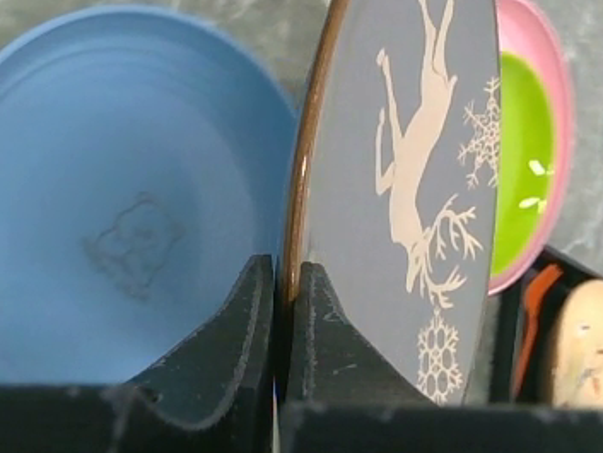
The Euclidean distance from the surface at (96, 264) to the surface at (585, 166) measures 552mm.
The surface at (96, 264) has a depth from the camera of 293mm.
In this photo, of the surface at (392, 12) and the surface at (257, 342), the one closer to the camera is the surface at (257, 342).
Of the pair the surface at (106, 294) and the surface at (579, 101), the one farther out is the surface at (579, 101).
